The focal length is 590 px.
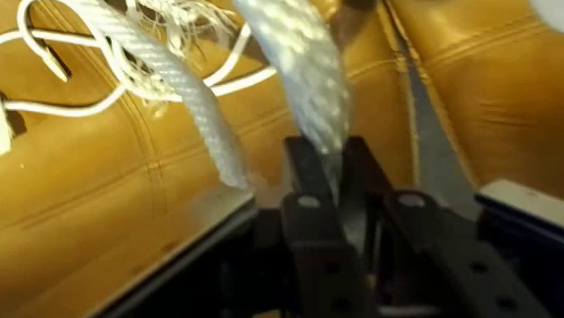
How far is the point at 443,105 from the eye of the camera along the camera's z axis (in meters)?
0.365

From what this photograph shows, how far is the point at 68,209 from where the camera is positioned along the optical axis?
494mm

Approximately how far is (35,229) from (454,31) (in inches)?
14.68

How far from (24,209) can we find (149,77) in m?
0.185

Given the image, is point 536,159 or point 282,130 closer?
point 536,159

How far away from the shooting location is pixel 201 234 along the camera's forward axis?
114 millimetres

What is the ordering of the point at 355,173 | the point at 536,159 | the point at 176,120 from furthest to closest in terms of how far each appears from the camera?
the point at 176,120
the point at 536,159
the point at 355,173

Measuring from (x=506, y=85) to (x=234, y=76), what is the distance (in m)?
0.174

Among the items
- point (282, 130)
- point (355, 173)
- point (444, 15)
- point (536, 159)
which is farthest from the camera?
point (282, 130)

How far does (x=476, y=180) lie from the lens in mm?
334

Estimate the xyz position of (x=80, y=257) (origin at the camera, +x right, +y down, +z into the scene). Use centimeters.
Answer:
(-15.8, 7.7, 45.8)

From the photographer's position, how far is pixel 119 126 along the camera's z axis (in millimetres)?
461

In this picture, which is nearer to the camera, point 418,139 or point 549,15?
point 549,15

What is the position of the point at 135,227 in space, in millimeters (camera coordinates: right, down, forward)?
(-112, 52, 446)

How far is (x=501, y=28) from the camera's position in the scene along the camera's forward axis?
1.164 feet

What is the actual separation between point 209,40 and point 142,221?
0.146 m

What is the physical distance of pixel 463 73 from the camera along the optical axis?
36.1cm

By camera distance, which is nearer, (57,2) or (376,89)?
(376,89)

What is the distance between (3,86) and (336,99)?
1.242 feet

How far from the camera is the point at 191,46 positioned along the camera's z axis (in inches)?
16.08

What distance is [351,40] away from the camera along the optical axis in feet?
1.223

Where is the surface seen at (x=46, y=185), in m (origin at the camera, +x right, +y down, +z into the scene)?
(-0.202, 0.023, 0.496)

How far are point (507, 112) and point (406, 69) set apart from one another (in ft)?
0.206
